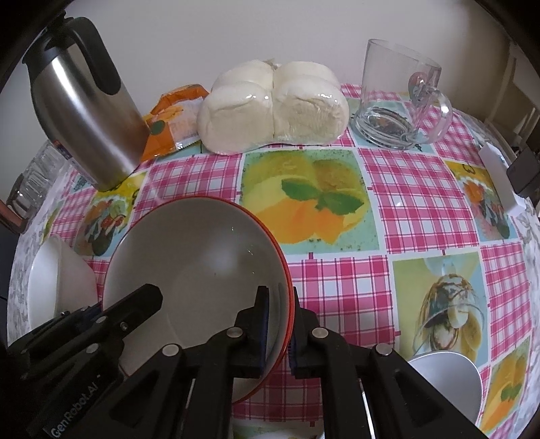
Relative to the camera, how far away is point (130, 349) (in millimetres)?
94

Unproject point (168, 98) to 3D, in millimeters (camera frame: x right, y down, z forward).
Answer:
(-155, -205, 224)

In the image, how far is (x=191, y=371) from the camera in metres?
0.06

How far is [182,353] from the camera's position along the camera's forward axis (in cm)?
6.4

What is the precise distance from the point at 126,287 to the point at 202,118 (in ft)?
0.51

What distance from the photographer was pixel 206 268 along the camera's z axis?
0.14 m

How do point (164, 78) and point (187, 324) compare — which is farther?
point (164, 78)

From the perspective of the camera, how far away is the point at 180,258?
0.464 feet

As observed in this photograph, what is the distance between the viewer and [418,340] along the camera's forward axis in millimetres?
115

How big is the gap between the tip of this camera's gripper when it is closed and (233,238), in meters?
0.04

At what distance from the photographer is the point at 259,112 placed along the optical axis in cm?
15.7

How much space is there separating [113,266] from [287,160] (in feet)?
0.57

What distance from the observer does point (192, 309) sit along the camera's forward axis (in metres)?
0.14

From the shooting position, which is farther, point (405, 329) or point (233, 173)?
point (233, 173)

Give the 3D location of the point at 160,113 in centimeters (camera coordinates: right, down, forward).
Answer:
(-14.7, -16.0, 20.4)

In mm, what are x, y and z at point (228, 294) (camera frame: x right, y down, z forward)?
(-32, 40, 139)

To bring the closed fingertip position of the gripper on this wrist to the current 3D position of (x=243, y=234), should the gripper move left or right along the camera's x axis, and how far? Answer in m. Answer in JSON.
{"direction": "left", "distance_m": 0.019}

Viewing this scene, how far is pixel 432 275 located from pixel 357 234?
7.6 cm

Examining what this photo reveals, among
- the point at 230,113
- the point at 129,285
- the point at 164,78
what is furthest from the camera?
the point at 164,78

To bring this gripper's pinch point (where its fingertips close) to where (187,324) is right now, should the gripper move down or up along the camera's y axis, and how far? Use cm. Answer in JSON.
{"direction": "down", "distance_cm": 2.7}

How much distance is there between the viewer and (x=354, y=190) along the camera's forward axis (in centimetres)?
17.1

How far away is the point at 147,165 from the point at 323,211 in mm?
229

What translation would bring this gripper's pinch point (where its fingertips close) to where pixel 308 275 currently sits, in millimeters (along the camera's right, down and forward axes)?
(24, -10, 17)

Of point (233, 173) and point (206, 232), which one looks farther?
point (233, 173)

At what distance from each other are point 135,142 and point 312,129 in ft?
0.74

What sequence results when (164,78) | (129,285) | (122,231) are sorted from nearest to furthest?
(129,285)
(122,231)
(164,78)

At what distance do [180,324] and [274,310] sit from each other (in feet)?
0.27
